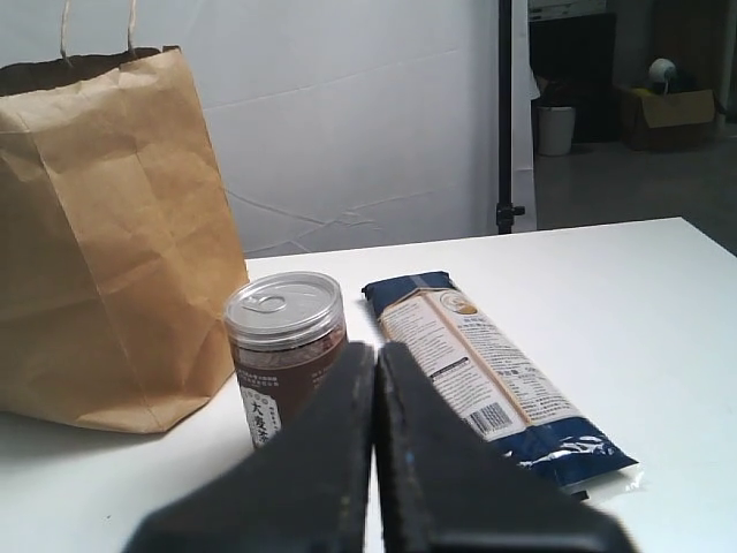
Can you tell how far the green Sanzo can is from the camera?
I don't see a green Sanzo can.

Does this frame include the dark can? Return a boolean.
true

